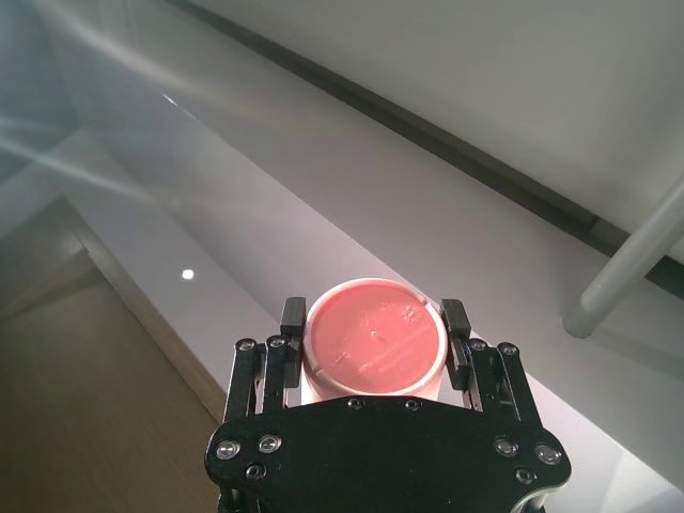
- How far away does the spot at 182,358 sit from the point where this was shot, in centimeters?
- approx. 122.4 cm
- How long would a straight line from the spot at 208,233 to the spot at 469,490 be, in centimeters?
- approx. 131.4 cm
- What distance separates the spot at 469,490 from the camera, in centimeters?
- approx. 9.7 cm
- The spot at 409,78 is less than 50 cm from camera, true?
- no
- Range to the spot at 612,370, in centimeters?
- approx. 64.5 cm
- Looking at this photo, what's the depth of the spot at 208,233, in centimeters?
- approx. 132.2 cm
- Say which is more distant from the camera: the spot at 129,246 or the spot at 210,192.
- the spot at 129,246
